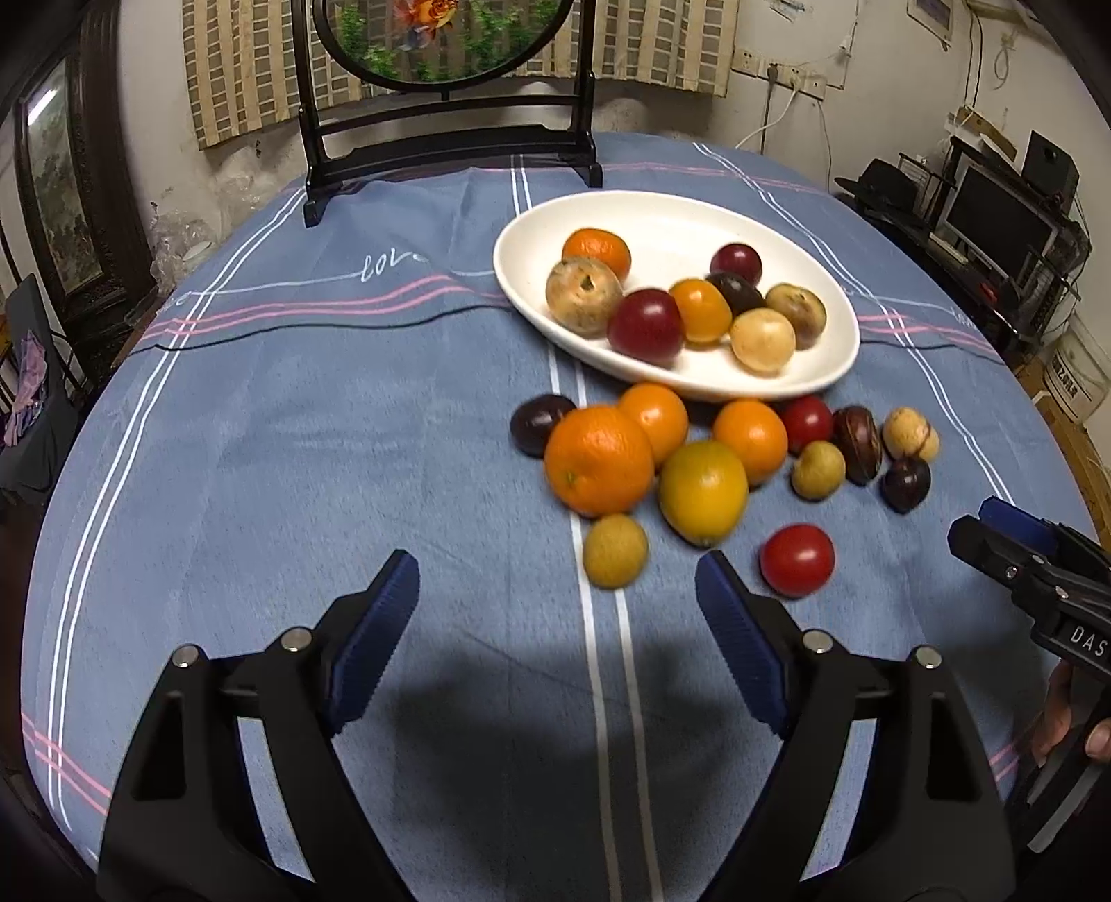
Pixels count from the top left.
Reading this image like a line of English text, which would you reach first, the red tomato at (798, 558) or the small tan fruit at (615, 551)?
The small tan fruit
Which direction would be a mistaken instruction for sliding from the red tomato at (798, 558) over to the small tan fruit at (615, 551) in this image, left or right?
Right
